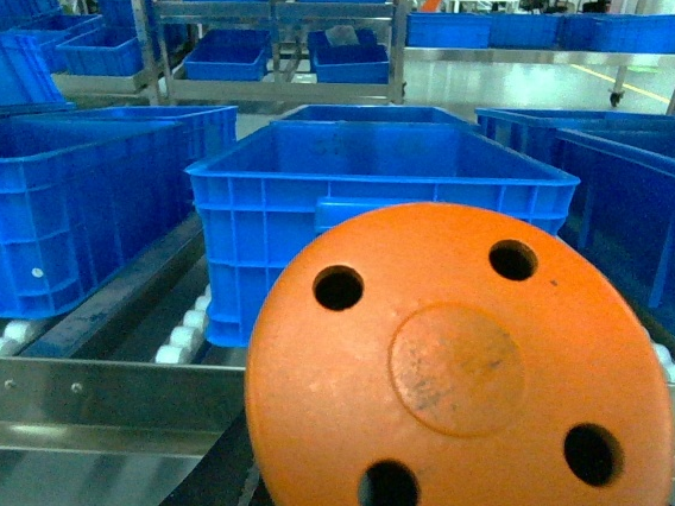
what is distance of pixel 87,163 to the camera
Use inches.
=> Close to 20.2 inches.
What depth does the camera see the round orange cap at 460,372 at (inches)?
=> Roughly 2.9 inches from the viewpoint.
How far away from the viewer does pixel 339,493 sit (inches)?
=> About 2.6 inches from the camera.
Could you work out the distance between the round orange cap at 460,372 and pixel 339,493 (inches)?
=> Roughly 1.0 inches in a straight line.
distance from camera to pixel 435,478 (inches)?
=> 2.6 inches, roughly.
